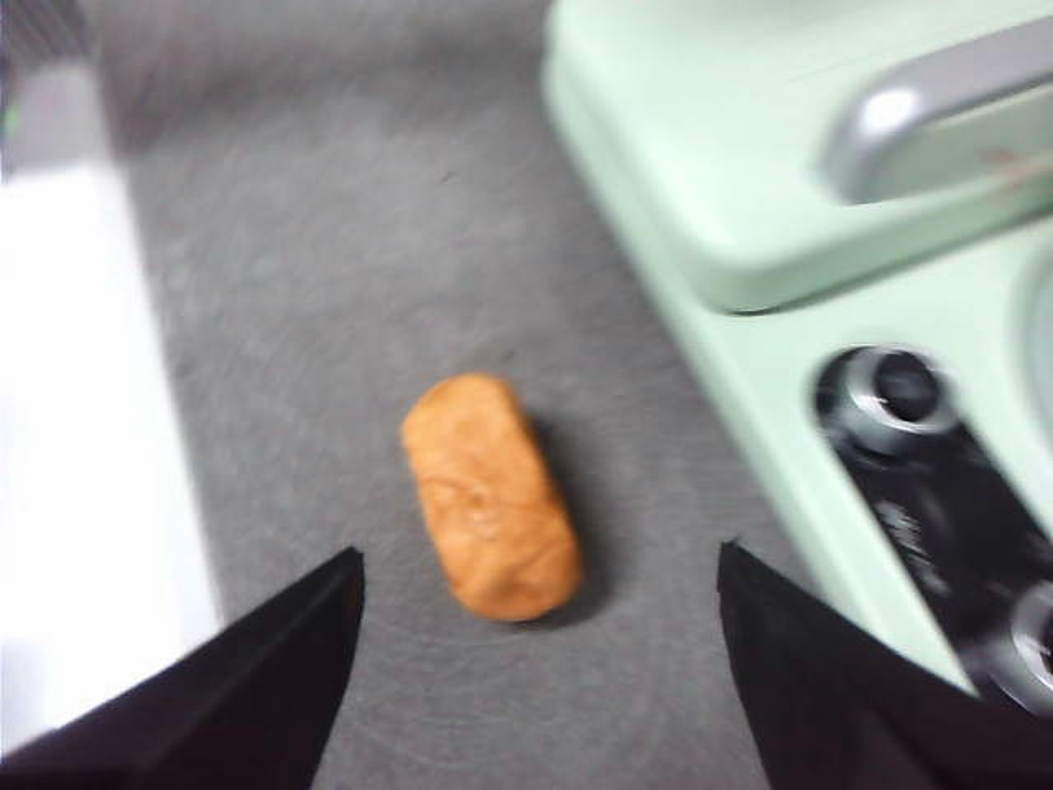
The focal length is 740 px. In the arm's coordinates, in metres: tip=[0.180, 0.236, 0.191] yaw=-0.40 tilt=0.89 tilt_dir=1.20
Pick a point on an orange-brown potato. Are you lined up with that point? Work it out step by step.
Orange-brown potato: pixel (496, 514)
Going straight down, the gripper lands at: (551, 703)
Offset right in the picture ≈ -0.019 m
Offset up in the picture ≈ 0.054 m
Picture right, in the arm's axes = (cos(yaw), sin(yaw)) = (cos(-0.40), sin(-0.40)) = (0.921, -0.389)
Picture up, in the arm's axes = (-sin(yaw), cos(yaw)) = (0.389, 0.921)
Move = offset right × picture right + offset up × picture up = -0.019 × (0.921, -0.389) + 0.054 × (0.389, 0.921) = (0.004, 0.057) m
New position = tip + move = (0.180, 0.236) + (0.004, 0.057) = (0.184, 0.293) m
Distance to move = √(0.004² + 0.057²) = 0.057 m
Lined up (within 0.02 m)? 0.057 ≥ 0.02, so no
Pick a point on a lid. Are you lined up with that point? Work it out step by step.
Lid: pixel (816, 144)
Going straight down, the gripper lands at: (551, 703)
Offset right in the picture ≈ 0.096 m
Offset up in the picture ≈ 0.175 m
Picture right, in the arm's axes = (cos(yaw), sin(yaw)) = (cos(-0.40), sin(-0.40)) = (0.921, -0.389)
Picture up, in the arm's axes = (-sin(yaw), cos(yaw)) = (0.389, 0.921)
Move = offset right × picture right + offset up × picture up = 0.096 × (0.921, -0.389) + 0.175 × (0.389, 0.921) = (0.156, 0.124) m
New position = tip + move = (0.180, 0.236) + (0.156, 0.124) = (0.336, 0.360) m
Distance to move = √(0.156² + 0.124²) = 0.199 m
Lined up (within 0.02 m)? 0.199 ≥ 0.02, so no
